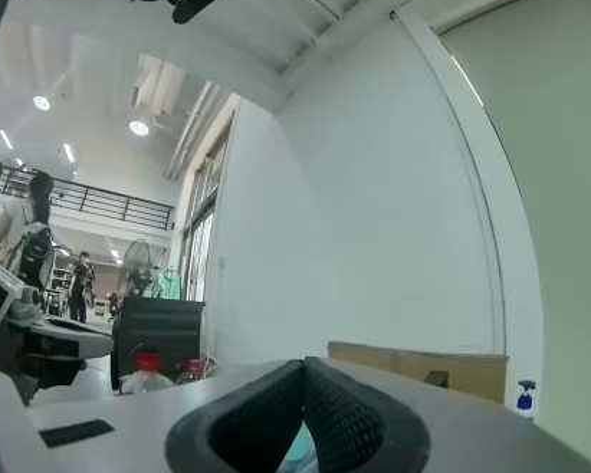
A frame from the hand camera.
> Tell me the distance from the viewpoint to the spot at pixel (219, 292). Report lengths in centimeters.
~190.2 centimeters.
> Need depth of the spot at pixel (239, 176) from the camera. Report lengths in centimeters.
~212.0 centimeters.
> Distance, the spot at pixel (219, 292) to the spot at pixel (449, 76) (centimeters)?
~214.2 centimeters.
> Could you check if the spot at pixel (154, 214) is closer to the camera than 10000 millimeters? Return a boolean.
True
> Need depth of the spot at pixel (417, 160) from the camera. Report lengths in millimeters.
~698 millimeters.
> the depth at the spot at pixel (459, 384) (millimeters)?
~406 millimeters.
